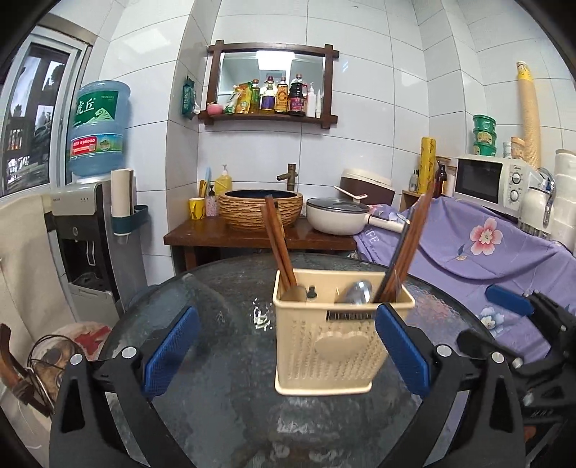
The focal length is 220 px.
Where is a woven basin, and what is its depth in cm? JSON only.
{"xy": [238, 207], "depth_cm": 84.7}
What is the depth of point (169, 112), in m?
0.705
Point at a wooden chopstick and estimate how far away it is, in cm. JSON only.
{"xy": [265, 213], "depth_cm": 23.7}
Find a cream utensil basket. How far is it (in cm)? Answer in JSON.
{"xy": [331, 350], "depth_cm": 20.9}
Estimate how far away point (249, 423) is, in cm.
19.6
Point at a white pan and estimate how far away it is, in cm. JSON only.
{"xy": [334, 216], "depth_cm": 85.8}
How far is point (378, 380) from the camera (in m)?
0.260
